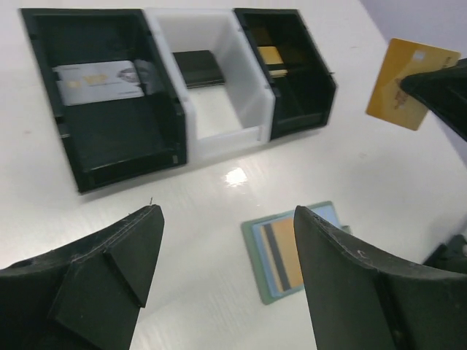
What distance separates the three-compartment tray at (x=171, y=102) from the camera, in mm? Answer in a sentence. -> The depth is 299 millimetres.
Before grasping the three-compartment tray at (x=171, y=102), should you move the gripper right? Write 1 for yes and 0 for no. -> 0
